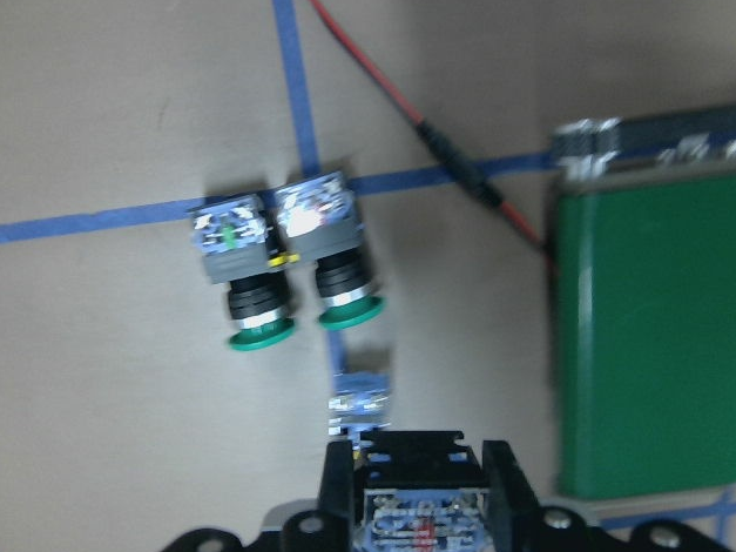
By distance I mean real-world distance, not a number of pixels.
(1) dist the point at (409, 466) to the point at (128, 525)?
Solution: approx. 283 mm
(2) Estimate the distance between the camera and the point at (128, 525).
Solution: approx. 351 mm
(3) Are the camera and the point at (409, 466) separated by more than 200 mm? Answer yes or no.
Solution: no
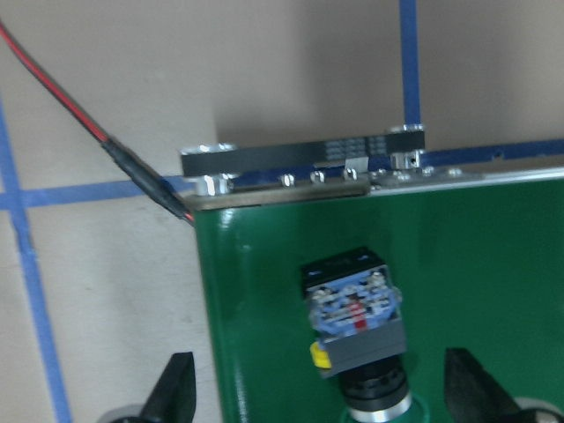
(4) dist the point at (338, 110) to the point at (362, 132)?
Solution: approx. 21 mm
(5) Estimate the distance between the camera and the point at (108, 386).
Solution: approx. 286 mm
(6) Are the camera and the point at (259, 372) separated by more than 100 mm? Answer yes or no.
Solution: yes
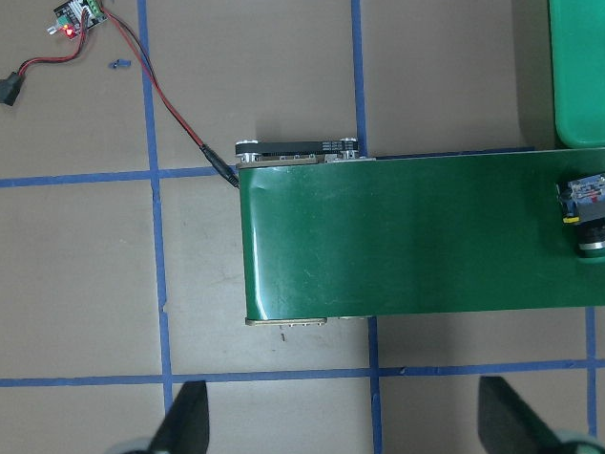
(7) dist the point at (308, 41) to the point at (489, 428)?
Solution: approx. 451 mm
(8) Estimate the distance between the camera and the point at (415, 382).
Solution: approx. 500 mm
(9) Are the camera and the point at (308, 41) separated by more than 300 mm? Answer yes or no.
Solution: yes
